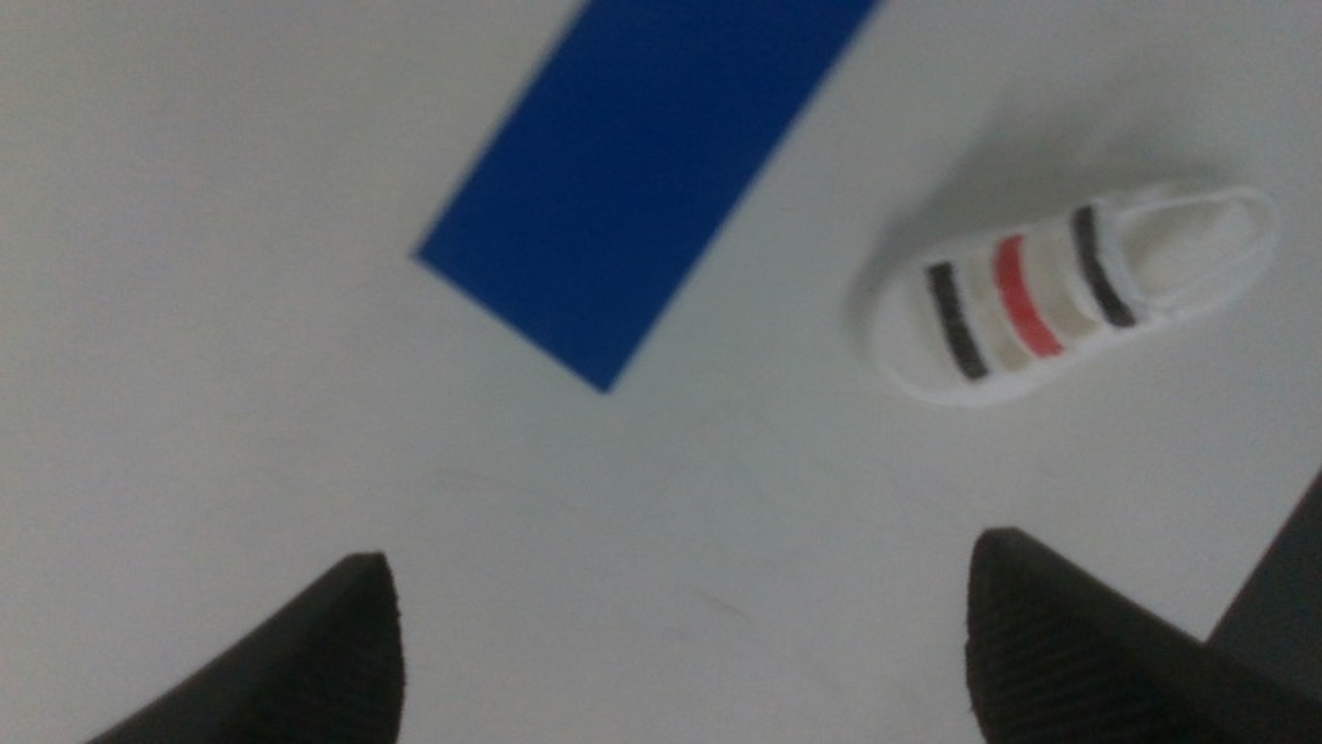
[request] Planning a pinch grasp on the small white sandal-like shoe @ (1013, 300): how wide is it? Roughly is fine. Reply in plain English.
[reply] Best guess: 0.05 m.
